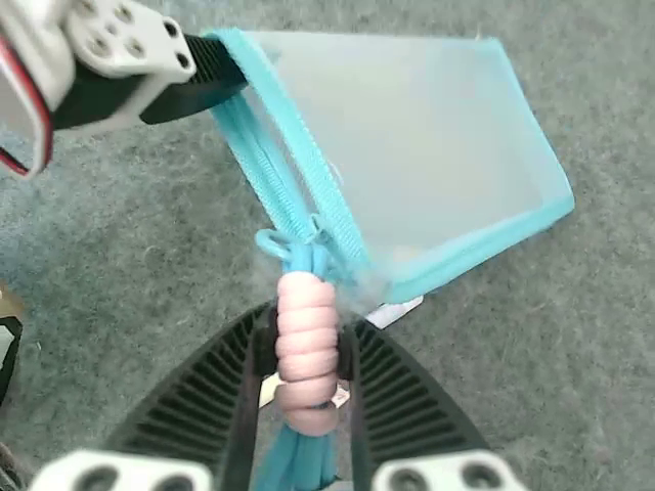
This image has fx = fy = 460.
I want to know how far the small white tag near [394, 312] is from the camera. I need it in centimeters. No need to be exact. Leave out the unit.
29
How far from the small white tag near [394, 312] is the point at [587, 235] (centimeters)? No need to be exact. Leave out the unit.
15
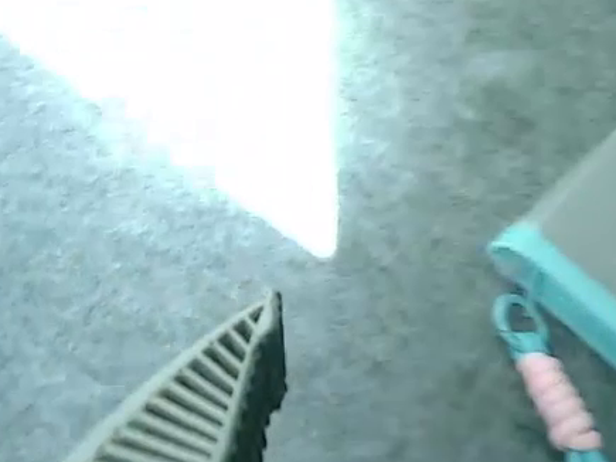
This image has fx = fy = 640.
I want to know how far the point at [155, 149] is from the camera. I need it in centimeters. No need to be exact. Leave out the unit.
23
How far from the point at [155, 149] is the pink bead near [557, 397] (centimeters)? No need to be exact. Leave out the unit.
16
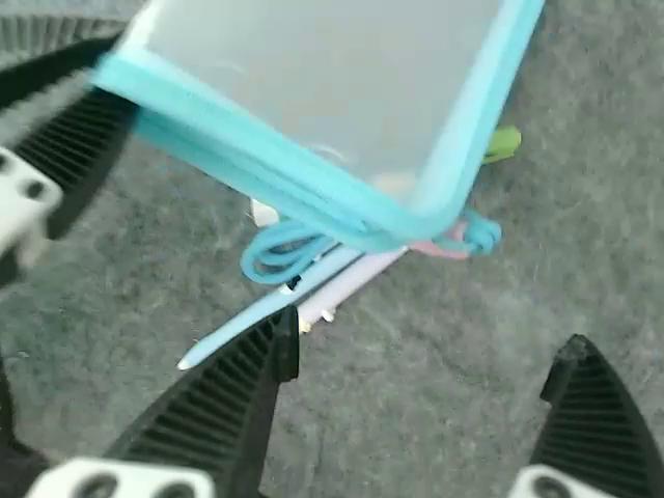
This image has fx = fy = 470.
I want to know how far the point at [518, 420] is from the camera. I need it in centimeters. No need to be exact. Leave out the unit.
27
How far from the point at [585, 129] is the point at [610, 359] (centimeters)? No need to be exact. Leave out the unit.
13
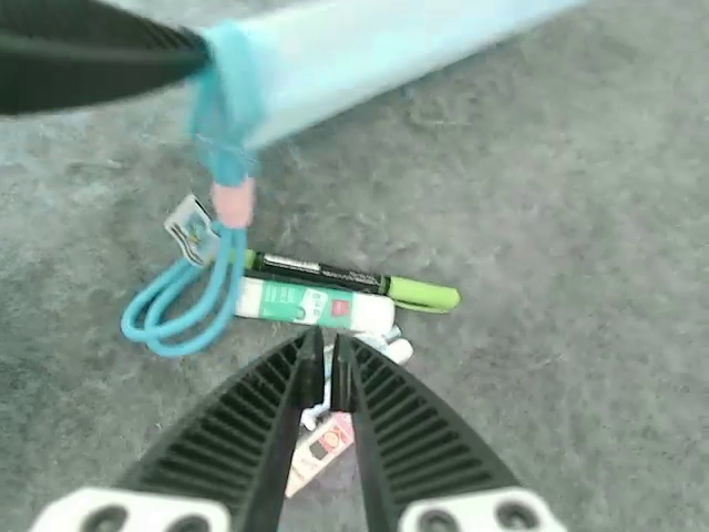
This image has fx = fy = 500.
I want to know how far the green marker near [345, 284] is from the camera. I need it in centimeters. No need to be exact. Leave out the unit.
27
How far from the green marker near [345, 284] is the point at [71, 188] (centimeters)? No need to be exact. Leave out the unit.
15
